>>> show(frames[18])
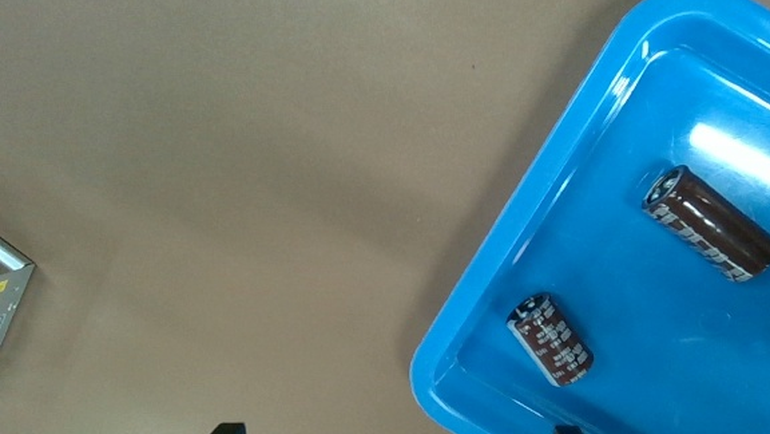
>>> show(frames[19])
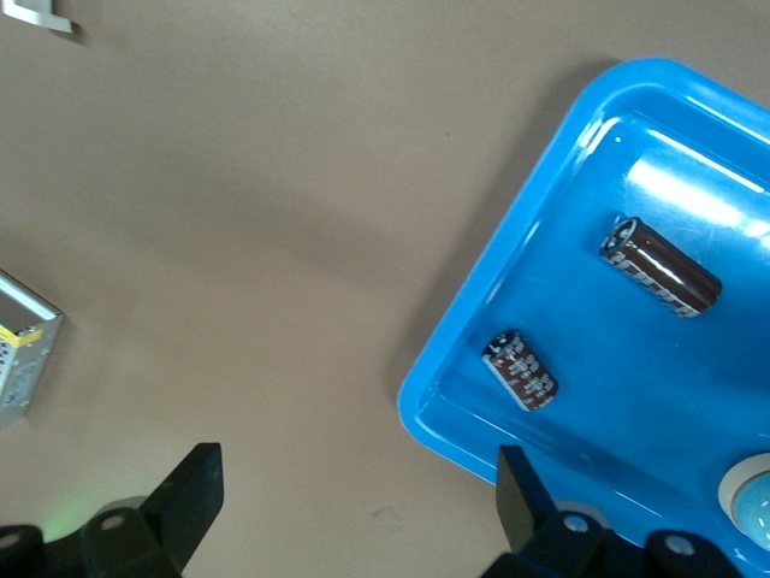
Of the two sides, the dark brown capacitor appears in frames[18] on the right.
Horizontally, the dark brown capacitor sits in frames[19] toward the right.
